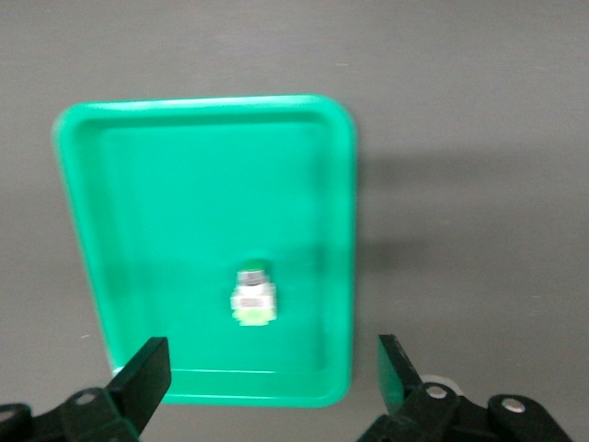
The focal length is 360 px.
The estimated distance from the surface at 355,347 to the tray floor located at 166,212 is 253mm.
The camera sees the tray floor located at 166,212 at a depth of 361mm.
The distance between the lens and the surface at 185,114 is 309mm.
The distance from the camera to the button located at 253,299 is 356mm.
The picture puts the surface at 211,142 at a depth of 335mm.
